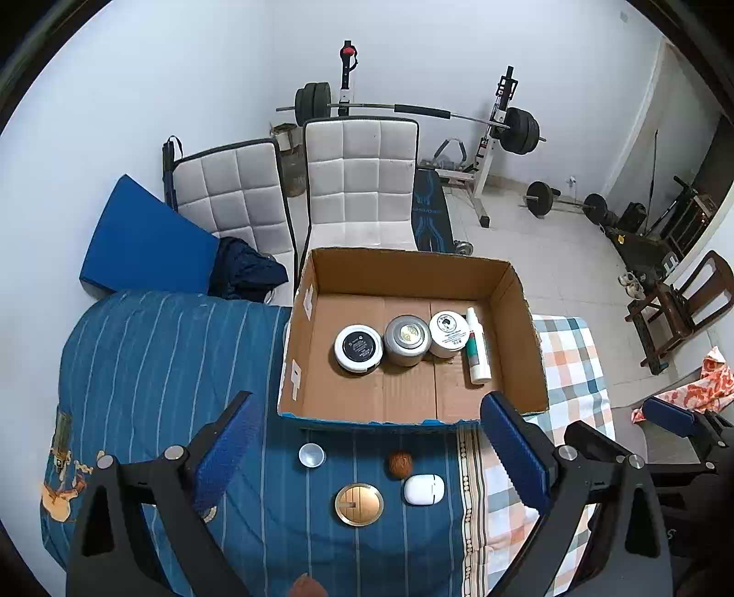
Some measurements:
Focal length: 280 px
Input: Assuming the axes x right, y down, z forward, what is the location of the black label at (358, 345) in inches relative to the camera?
Output: [-0.6, 2.0, 16.0]
Input: Estimate where the silver-lidded jar is relative to the camera in 3D, returning x, y, z in inches with axes x right, y down, z forward.
Output: [2.1, 1.5, 15.5]
